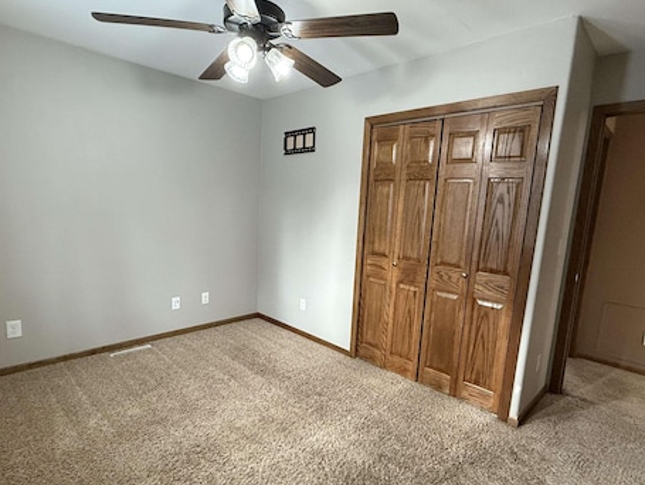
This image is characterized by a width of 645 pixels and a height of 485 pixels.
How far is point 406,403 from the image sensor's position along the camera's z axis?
2.49m

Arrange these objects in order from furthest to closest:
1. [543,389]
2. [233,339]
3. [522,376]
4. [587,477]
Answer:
[233,339] > [543,389] > [522,376] > [587,477]

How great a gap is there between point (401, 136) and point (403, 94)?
0.32m

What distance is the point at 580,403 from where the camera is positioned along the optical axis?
8.43 feet

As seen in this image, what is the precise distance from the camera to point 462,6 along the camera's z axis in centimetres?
202

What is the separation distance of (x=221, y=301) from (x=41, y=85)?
236 cm

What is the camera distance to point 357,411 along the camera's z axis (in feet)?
7.75

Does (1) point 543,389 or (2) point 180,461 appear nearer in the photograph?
(2) point 180,461

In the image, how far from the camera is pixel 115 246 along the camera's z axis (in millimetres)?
3111

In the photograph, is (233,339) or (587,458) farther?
(233,339)

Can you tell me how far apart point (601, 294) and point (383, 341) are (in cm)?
215

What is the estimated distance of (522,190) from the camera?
2.23 meters

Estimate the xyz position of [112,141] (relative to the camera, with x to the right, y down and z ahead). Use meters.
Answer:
(-1.71, -0.82, 3.02)

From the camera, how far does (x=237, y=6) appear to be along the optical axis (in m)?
1.53

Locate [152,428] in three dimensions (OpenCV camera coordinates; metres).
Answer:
(-1.01, 1.12, 2.10)

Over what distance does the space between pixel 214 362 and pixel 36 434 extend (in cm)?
124

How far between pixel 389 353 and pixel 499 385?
2.89ft

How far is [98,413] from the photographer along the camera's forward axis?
2227mm

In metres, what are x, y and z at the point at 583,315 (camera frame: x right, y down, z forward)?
(2.51, 0.71, 3.42)

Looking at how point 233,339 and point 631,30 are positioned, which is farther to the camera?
point 233,339

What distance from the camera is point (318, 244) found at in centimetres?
353

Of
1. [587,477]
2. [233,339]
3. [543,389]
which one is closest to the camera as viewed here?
[587,477]

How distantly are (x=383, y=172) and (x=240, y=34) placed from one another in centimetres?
153
